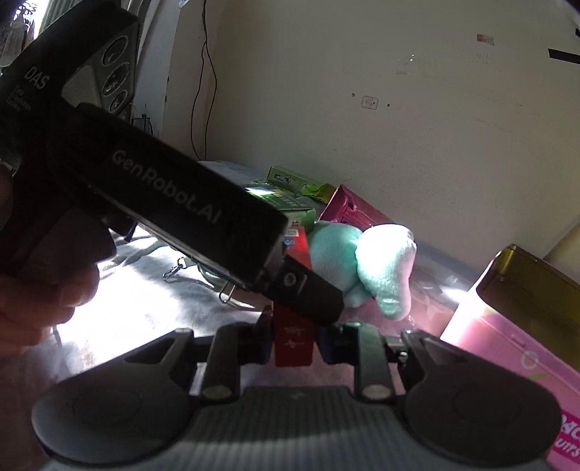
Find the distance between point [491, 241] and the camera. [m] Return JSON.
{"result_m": 0.34}
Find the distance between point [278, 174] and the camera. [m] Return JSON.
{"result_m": 0.49}
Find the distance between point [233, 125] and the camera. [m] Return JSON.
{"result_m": 0.67}
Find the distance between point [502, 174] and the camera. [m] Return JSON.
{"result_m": 0.30}
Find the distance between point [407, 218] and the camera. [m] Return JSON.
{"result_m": 0.43}
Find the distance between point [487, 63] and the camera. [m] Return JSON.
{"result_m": 0.26}
